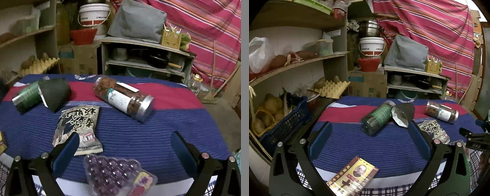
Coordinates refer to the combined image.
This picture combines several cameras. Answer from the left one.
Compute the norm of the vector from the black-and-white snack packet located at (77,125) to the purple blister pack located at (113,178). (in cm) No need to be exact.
I'd say 11 cm.
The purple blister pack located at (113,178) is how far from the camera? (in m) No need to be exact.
The purple blister pack located at (113,178) sits about 0.13 m away.
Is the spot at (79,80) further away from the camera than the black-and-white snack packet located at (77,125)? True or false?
True
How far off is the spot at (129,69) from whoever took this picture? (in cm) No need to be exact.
About 101 cm from the camera.
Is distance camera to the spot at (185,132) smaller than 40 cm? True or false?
True
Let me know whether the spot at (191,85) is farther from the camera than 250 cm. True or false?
False
